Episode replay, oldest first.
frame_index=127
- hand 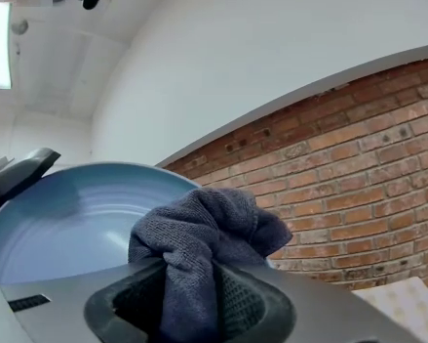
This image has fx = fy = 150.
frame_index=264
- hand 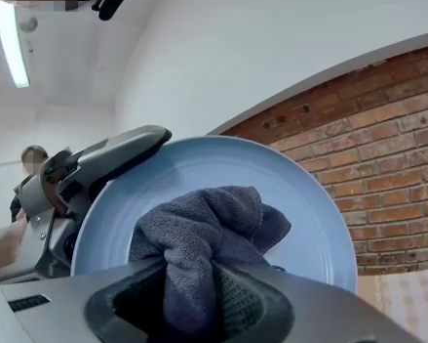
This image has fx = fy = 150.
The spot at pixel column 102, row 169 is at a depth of 104 millimeters.
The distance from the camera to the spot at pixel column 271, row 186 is 183 millimeters.
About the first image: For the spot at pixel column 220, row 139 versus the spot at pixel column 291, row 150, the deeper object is the spot at pixel column 220, row 139.
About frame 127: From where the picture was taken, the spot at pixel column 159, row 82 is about 990 millimeters away.
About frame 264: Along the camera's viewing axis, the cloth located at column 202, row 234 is 89 millimeters out.
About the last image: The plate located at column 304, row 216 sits 173 millimeters from the camera.
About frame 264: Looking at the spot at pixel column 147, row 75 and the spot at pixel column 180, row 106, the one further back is the spot at pixel column 147, row 75.
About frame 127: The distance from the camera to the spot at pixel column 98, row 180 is 115 millimeters.
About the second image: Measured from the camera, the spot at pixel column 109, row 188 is 112 millimeters away.
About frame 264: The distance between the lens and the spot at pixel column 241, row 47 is 638 millimeters.
